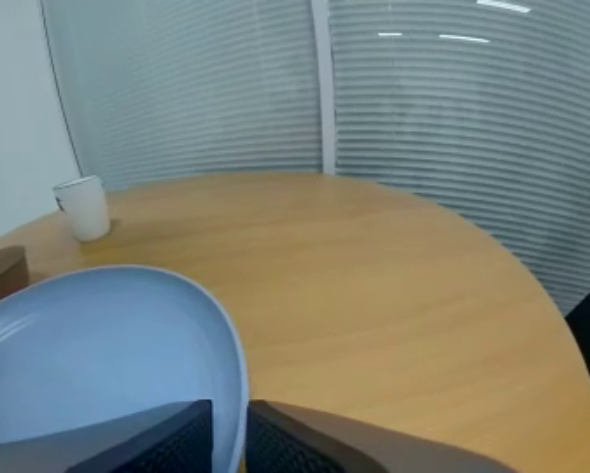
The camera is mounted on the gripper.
camera range to the spot at pixel (93, 200) (cm) = 31.2
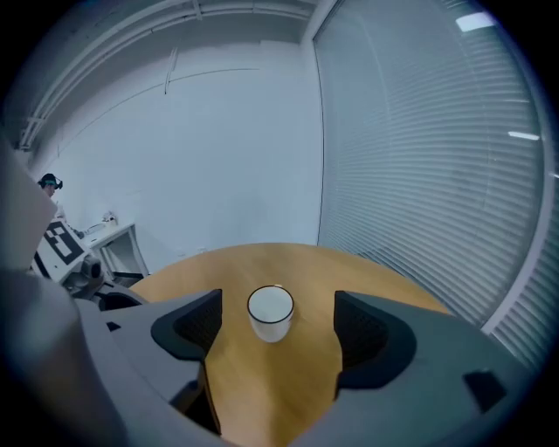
camera range to the spot at pixel (198, 230) (cm) = 79.9
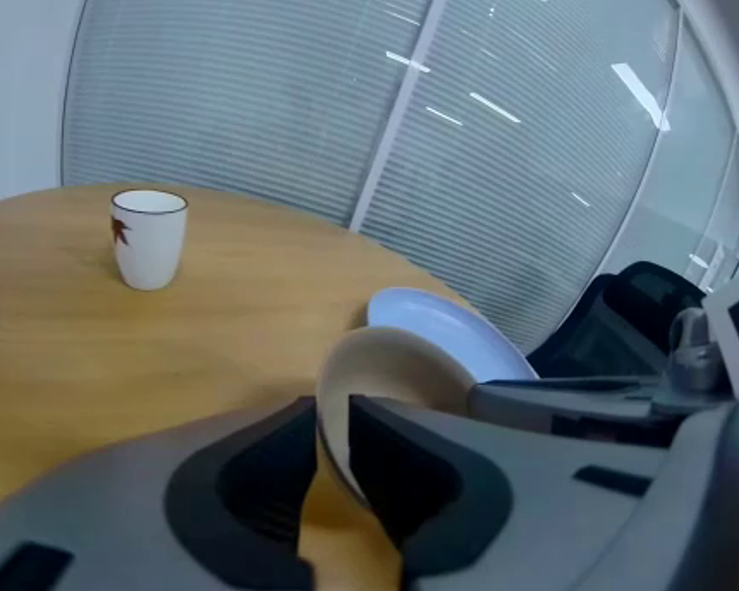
camera range to the spot at pixel (354, 153) (cm) = 63.1
